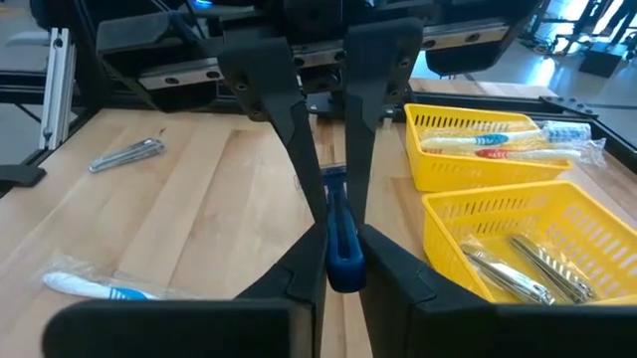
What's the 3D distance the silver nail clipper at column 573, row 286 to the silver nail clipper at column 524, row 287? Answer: 45 millimetres
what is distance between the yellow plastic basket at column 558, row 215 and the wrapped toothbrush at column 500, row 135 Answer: 100 millimetres
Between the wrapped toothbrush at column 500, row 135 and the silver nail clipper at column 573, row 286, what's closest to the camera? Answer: The silver nail clipper
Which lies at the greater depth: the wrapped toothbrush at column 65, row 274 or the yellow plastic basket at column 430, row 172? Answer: The yellow plastic basket
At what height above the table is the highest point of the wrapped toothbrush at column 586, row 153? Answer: 74 millimetres
